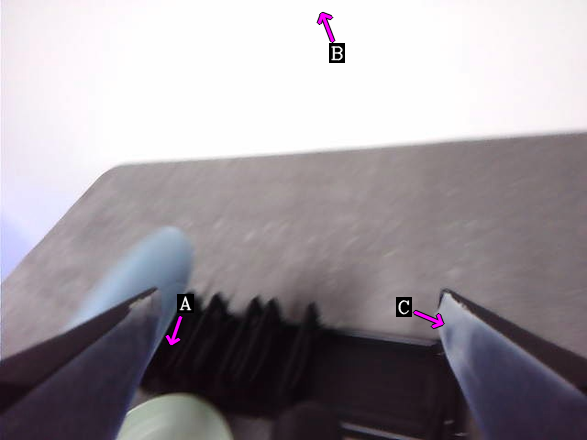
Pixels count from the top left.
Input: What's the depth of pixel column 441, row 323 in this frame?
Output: 12.9 cm
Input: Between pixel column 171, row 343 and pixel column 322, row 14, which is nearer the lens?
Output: Pixel column 171, row 343
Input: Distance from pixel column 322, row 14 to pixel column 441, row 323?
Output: 62.6 cm
